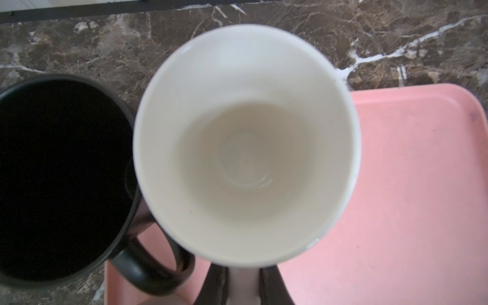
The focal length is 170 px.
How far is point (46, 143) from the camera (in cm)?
9.9
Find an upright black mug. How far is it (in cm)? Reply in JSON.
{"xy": [60, 179], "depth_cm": 11.2}
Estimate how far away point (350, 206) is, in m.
0.170
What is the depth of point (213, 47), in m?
0.067
